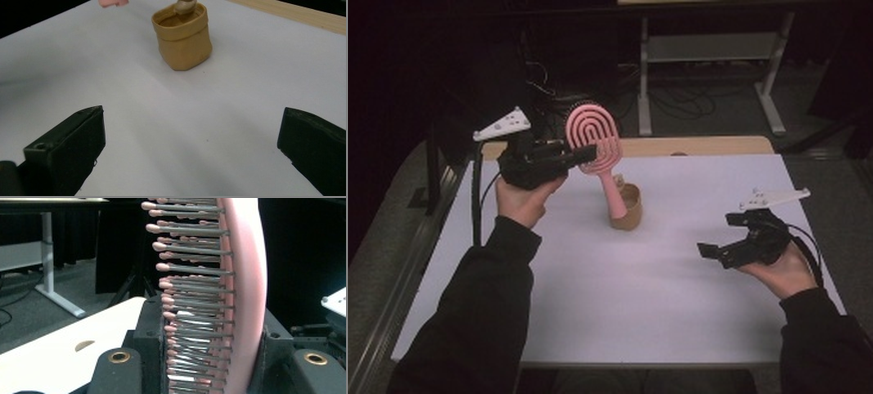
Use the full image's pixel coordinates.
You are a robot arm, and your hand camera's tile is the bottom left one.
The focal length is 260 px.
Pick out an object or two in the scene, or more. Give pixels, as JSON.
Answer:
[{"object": "pink hairbrush", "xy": [224, 276]}]

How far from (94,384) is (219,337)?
0.041m

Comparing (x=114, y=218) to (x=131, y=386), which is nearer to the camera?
(x=131, y=386)

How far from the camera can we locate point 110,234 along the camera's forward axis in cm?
166.6

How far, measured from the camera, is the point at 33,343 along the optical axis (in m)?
0.479

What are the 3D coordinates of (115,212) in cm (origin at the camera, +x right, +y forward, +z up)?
(-35.1, 160.6, 51.3)

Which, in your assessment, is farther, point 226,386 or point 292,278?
point 292,278

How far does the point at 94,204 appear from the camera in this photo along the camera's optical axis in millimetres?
1233

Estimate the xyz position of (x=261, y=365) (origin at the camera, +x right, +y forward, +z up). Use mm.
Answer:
(27, 79, -22)

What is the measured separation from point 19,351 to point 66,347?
7.8 cm

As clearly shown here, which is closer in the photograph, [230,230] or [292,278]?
[230,230]

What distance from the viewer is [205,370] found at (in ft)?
0.290

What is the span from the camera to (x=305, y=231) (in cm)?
113.5

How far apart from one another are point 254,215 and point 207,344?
1.67 inches

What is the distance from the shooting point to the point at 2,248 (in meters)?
1.497

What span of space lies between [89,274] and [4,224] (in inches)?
28.29

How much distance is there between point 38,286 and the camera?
184.7 centimetres

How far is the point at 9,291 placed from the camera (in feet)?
5.812
